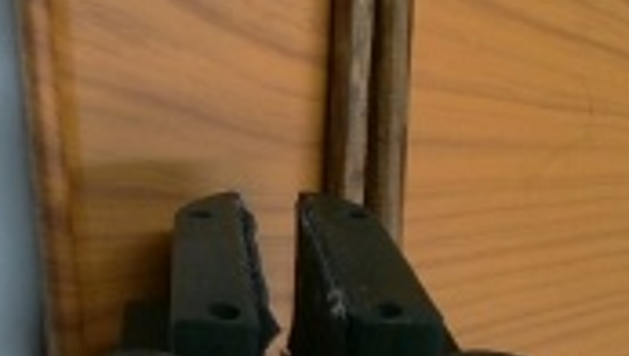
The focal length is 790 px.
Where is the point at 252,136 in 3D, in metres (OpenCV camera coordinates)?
(-0.009, -0.006, 0.116)

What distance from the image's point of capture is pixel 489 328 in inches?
5.90

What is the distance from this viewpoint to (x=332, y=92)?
12.6 centimetres

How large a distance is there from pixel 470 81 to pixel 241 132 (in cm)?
5.0

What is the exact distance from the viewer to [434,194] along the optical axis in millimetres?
140

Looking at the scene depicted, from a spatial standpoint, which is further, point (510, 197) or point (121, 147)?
point (510, 197)

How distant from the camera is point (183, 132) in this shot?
0.11 meters

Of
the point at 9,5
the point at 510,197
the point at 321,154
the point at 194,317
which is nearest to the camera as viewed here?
the point at 194,317

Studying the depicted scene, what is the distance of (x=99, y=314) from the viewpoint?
0.328 ft

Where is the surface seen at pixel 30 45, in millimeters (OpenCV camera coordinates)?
(-33, -15, 89)

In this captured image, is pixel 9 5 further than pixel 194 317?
Yes

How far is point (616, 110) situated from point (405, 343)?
116 millimetres

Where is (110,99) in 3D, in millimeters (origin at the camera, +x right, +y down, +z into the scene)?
(-27, -10, 101)

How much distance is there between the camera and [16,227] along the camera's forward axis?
3.81 inches

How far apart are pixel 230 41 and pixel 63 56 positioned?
2.6 cm

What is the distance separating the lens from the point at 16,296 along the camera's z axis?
96mm

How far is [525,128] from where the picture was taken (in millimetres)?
156

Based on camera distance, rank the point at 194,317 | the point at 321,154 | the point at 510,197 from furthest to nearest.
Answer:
the point at 510,197
the point at 321,154
the point at 194,317

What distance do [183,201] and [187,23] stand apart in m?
0.02

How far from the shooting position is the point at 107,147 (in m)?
0.10

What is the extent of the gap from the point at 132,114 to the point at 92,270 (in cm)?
2.1

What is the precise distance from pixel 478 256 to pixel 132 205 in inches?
2.77
